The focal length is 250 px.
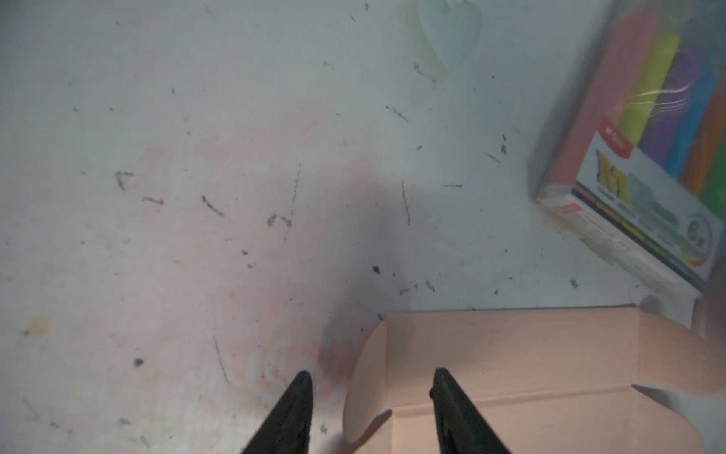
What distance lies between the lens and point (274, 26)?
105 millimetres

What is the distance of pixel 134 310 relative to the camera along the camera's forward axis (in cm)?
9.4

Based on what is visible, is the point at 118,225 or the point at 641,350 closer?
the point at 118,225

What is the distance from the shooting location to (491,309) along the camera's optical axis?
127mm

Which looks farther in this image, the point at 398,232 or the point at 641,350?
the point at 641,350

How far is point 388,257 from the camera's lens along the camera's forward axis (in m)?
0.115

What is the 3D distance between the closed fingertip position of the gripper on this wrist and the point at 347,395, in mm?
22

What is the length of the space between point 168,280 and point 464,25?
167mm

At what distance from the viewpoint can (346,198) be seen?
111 millimetres

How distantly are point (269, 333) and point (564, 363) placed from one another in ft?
0.486

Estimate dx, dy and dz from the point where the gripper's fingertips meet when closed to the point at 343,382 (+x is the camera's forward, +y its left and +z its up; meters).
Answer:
(0.016, 0.010, -0.008)

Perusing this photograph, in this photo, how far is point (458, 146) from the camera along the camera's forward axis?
122 mm

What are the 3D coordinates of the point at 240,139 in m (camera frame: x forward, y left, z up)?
(0.102, 0.052, 0.036)

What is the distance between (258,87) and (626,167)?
168 mm

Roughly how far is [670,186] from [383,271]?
147 mm

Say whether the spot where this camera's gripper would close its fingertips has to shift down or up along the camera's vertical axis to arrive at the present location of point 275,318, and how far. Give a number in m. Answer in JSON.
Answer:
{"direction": "up", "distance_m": 0.019}

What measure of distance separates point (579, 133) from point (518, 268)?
6.7cm

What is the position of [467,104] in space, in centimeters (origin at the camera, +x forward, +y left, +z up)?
(12.3, -4.7, 6.0)

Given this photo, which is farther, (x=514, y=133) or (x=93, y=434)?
(x=514, y=133)

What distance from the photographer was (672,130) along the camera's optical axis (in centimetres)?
12.7

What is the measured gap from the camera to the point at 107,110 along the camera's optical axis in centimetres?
9.3

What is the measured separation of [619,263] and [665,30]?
112 mm

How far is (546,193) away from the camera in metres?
0.124

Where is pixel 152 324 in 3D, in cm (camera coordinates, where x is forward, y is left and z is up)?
(9.6, 8.1, -3.0)

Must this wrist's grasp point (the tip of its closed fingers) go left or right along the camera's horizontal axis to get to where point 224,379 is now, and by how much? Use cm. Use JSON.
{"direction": "left", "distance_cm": 5.6}
